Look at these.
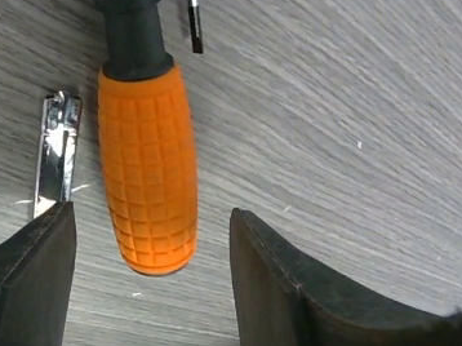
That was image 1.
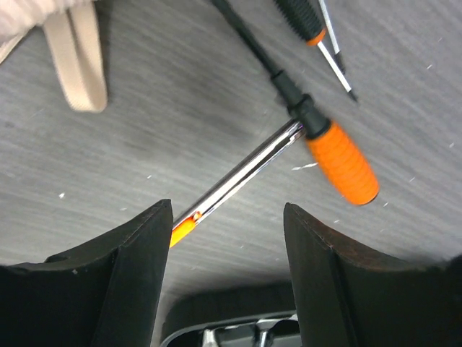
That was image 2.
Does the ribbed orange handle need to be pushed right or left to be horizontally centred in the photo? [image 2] Left
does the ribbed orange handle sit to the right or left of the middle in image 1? Left
